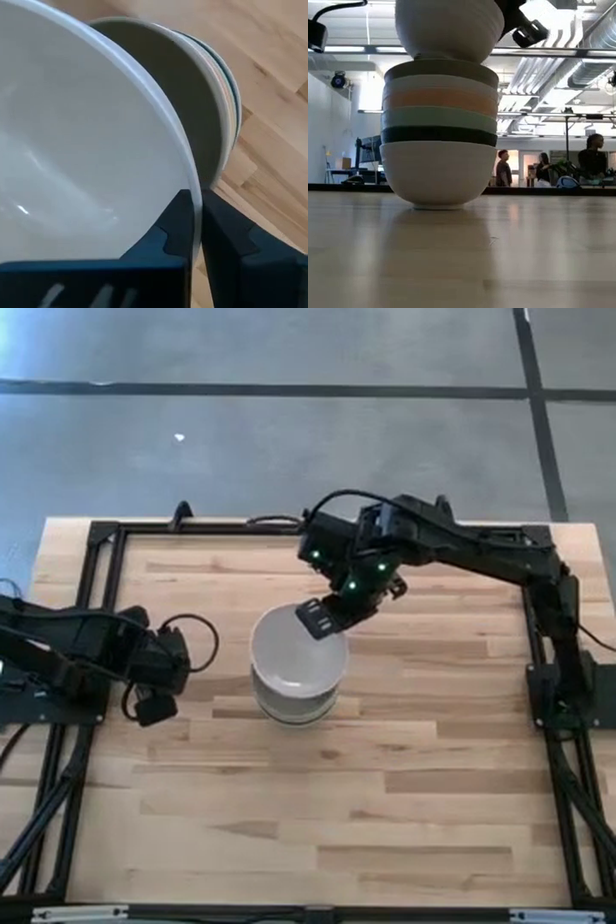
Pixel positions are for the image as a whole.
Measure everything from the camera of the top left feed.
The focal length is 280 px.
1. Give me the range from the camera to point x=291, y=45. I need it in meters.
0.281 meters.
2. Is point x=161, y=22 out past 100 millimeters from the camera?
Yes.
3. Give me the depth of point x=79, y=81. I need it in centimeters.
12.4 centimeters.
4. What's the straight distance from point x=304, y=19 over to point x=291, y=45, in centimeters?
2.6 centimeters.
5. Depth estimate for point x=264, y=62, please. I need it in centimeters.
29.5 centimeters.
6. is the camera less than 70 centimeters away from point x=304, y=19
Yes.
